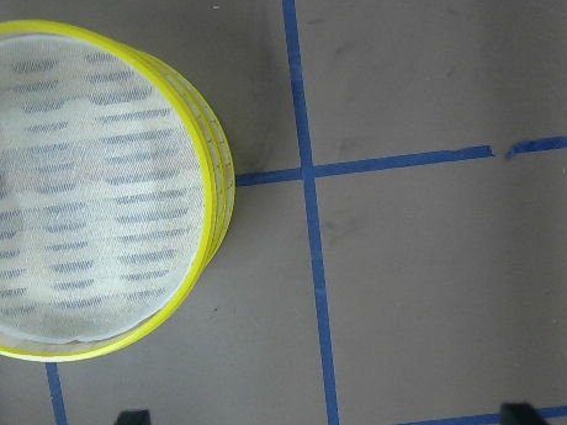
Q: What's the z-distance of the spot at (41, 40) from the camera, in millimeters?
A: 368 mm
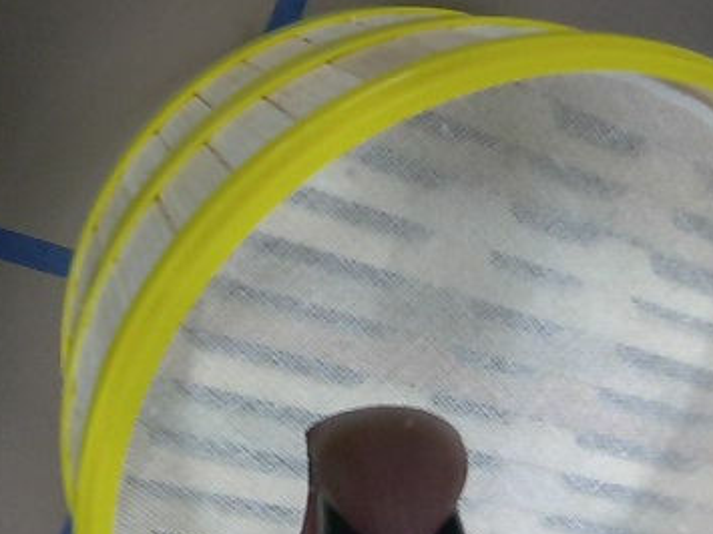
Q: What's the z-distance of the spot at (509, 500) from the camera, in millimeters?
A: 279 mm
